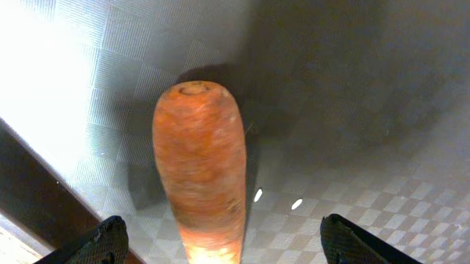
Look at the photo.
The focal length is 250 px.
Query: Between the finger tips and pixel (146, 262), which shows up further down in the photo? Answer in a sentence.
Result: In the photo, pixel (146, 262) appears further down.
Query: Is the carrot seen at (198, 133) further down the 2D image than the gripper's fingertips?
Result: No.
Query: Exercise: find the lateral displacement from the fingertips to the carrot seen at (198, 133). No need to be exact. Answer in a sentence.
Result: It's 6 millimetres to the left.
